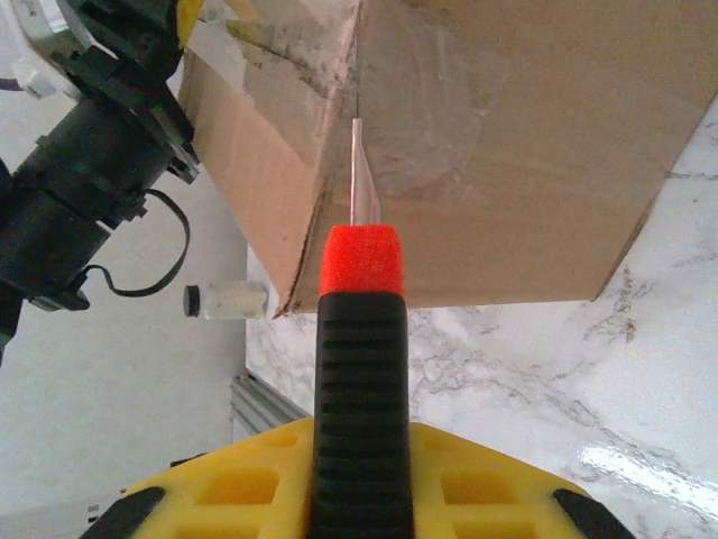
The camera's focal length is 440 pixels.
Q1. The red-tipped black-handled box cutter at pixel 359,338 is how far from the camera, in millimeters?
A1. ~68 mm

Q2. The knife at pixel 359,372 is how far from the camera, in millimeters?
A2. ~66 mm

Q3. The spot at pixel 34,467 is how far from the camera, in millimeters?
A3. ~623 mm

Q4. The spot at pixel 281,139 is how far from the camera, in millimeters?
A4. ~139 mm

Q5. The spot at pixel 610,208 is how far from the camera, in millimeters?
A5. ~183 mm

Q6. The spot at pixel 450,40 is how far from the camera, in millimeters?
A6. ~113 mm

